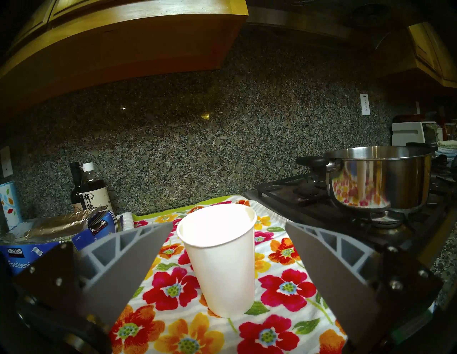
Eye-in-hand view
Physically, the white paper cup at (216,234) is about 12 centimetres in length.
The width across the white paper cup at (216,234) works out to 6 centimetres.
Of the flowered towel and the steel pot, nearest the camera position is the flowered towel.
